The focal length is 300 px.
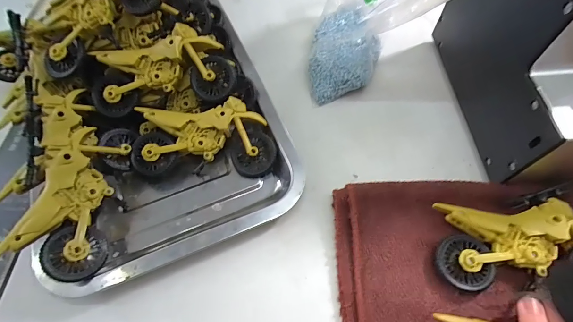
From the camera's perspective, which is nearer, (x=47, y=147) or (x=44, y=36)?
(x=47, y=147)

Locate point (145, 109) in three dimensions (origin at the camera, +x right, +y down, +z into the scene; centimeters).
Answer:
(-12.0, -4.3, 25.4)

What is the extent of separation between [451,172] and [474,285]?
0.303 feet

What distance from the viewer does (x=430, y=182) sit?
23.6 centimetres

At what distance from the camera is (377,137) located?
0.893 feet

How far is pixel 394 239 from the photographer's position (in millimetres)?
222

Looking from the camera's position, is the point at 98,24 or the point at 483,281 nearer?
the point at 483,281

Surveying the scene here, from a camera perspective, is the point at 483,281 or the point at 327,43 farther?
the point at 327,43

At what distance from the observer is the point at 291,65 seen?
32.0cm

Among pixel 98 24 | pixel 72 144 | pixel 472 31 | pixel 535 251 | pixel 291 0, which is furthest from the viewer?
pixel 291 0

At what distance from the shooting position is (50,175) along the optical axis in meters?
0.21

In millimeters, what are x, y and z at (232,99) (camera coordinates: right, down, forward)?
(-46, -52, 257)

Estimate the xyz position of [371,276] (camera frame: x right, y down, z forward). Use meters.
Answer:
(0.060, 0.081, 0.211)

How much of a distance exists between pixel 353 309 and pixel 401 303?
0.109ft

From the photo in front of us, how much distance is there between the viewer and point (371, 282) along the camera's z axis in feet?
0.69

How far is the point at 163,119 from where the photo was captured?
248 mm

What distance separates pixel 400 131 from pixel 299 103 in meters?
0.10

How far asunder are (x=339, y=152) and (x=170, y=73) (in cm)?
16.0

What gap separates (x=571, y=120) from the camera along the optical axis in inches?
7.13

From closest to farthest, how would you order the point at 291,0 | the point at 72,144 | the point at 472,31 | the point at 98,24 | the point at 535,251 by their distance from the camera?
the point at 535,251 < the point at 72,144 < the point at 98,24 < the point at 472,31 < the point at 291,0

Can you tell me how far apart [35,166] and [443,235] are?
0.30 m

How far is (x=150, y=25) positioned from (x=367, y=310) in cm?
29.3

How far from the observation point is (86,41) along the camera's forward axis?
0.26 meters
